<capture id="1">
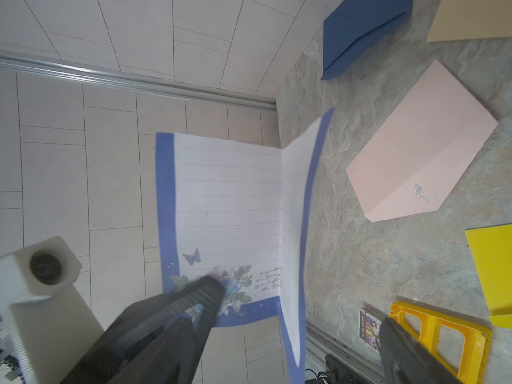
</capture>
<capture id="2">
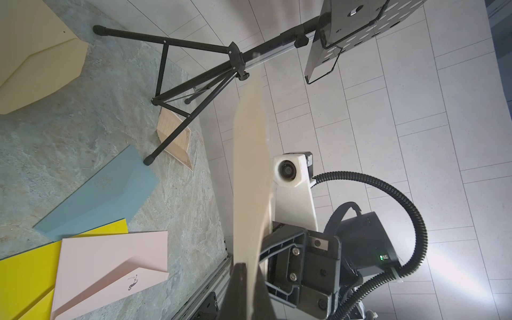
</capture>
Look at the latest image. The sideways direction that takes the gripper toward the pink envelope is left.
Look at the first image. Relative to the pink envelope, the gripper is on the left.
